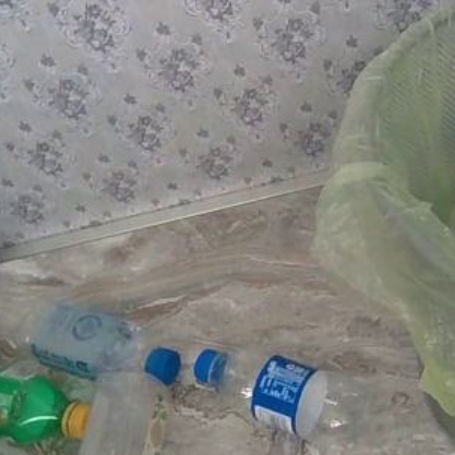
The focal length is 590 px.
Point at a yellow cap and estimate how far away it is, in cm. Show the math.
Pixel: (78, 410)
Edges: (70, 436), (79, 401)
Apparent size = sqrt((79 - 70)**2 + (436 - 401)**2) = 36 px
True size ~ 3.0 cm
Distance from the camera = focal length * true size / apparent size = 590 * 3.0 / 36 = 49.2 cm
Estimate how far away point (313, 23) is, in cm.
56.3
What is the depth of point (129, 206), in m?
0.716
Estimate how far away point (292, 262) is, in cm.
61.4
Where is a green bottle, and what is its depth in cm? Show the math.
Pixel: (24, 410)
Edges: (2, 436), (13, 379)
Apparent size = sqrt((13 - 2)**2 + (436 - 379)**2) = 58 px
True size ~ 5.0 cm
Distance from the camera = focal length * true size / apparent size = 590 * 5.0 / 58 = 50.9 cm
